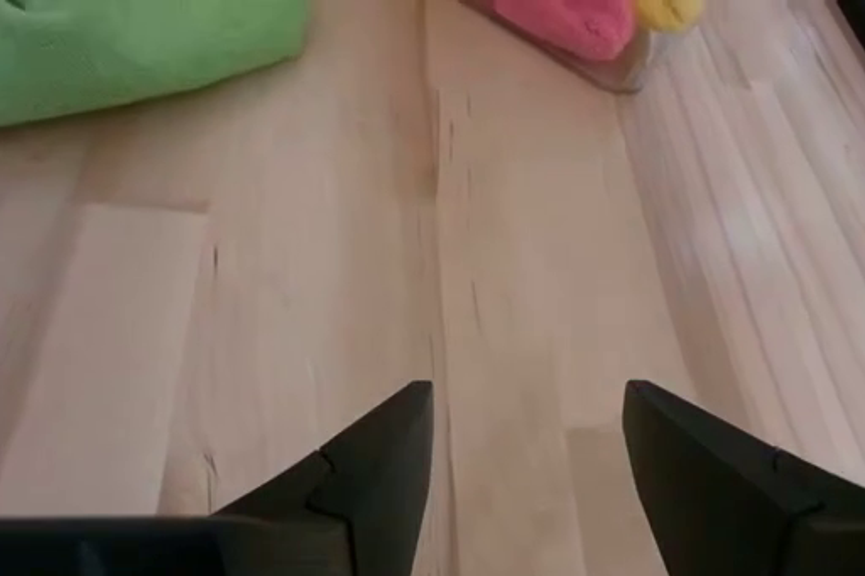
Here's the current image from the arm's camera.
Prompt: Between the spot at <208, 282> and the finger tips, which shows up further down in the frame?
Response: The finger tips are further down in the frame.

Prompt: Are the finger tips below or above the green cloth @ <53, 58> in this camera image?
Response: The finger tips appear below the green cloth @ <53, 58> in the camera image.

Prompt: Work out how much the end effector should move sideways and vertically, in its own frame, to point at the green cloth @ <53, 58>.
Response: Shift 160 mm to the left and 70 mm up.

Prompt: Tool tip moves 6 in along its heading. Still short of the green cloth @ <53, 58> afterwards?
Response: No.

